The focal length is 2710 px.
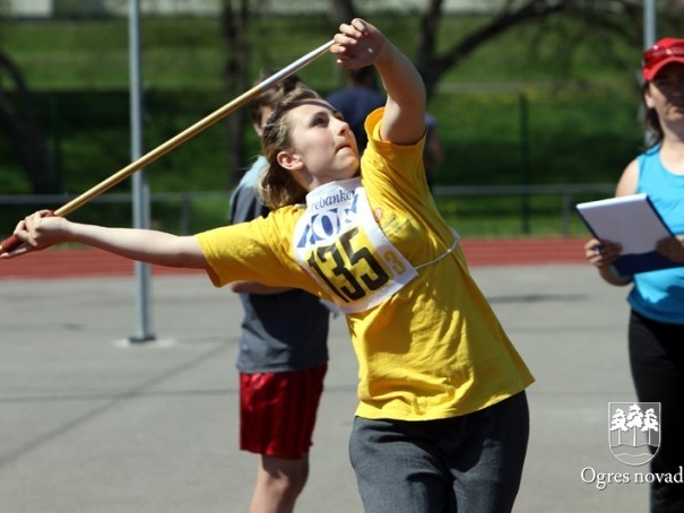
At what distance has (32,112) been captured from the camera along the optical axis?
1775 inches

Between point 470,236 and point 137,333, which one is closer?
point 137,333

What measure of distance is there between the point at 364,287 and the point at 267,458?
2.70m

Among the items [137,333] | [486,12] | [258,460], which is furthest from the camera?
[486,12]

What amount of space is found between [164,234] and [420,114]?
2.77 feet

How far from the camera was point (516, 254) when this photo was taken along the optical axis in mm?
34412

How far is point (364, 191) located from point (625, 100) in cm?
4329

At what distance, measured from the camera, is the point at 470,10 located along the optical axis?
57.2 m

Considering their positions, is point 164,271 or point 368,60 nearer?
point 368,60

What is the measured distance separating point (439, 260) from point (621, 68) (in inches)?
1527

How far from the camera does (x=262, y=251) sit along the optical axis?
280 inches

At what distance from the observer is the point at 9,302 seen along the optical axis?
25851mm

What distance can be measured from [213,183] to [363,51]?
42087 mm

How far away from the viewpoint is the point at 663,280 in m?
9.26

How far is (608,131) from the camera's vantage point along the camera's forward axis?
164 ft

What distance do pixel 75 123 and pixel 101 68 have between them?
9.75 metres

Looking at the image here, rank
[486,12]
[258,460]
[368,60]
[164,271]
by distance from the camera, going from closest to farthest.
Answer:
[368,60], [258,460], [164,271], [486,12]

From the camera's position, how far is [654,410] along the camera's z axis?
9292 millimetres

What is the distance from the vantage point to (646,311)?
30.6 ft

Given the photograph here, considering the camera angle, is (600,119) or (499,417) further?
(600,119)

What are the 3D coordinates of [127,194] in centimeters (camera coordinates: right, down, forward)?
(-318, -91, 4015)

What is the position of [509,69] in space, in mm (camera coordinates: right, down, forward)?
(3669, -4103, 59479)

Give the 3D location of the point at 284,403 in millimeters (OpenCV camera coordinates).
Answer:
(-198, 507, 9328)
